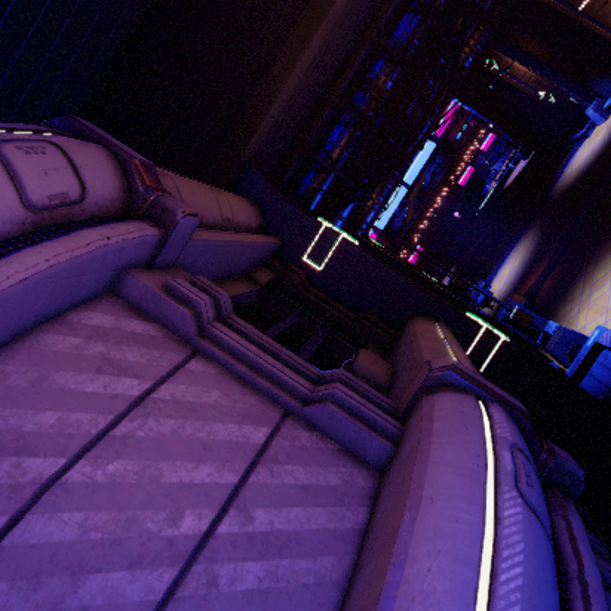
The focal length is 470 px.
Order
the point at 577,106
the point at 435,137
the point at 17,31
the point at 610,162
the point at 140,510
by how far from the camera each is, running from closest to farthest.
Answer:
1. the point at 140,510
2. the point at 17,31
3. the point at 610,162
4. the point at 577,106
5. the point at 435,137

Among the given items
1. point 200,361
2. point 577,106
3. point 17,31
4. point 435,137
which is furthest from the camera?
point 435,137

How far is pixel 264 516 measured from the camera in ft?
11.9

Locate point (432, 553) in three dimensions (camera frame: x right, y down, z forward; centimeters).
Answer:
(76, 144, 291)

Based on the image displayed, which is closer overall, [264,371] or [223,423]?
[223,423]

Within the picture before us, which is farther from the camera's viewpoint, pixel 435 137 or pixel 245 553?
pixel 435 137

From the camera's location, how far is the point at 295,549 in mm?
3558

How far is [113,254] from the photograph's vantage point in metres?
4.30

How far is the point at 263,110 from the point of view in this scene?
30.2 feet

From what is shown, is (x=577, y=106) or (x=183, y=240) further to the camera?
(x=577, y=106)

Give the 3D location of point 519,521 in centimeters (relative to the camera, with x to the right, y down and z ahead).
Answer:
(142, 140, 315)

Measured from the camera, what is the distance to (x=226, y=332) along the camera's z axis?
4.76 meters

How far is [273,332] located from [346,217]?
8.34 metres

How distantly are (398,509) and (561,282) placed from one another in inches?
611

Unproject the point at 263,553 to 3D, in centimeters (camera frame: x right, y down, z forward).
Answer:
(-25, 164, 346)

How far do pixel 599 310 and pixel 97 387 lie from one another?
12909 mm

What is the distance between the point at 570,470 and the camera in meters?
4.47

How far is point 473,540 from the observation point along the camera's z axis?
2962mm

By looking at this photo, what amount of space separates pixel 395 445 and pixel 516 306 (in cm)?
923

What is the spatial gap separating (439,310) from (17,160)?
297 inches

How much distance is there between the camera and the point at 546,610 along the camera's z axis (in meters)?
2.85

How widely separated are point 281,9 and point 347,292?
19.3 feet

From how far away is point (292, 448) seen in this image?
4182 mm
